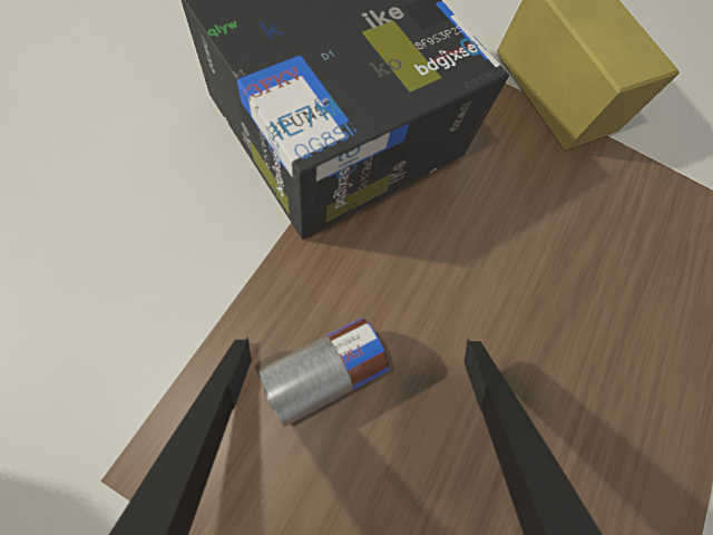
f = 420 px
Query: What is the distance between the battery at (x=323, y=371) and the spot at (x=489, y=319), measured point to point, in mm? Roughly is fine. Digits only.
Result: 92
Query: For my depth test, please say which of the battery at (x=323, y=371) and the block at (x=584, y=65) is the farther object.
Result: block
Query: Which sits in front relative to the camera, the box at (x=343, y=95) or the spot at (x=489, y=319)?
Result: box at (x=343, y=95)
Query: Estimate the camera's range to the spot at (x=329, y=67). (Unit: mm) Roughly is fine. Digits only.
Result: 177
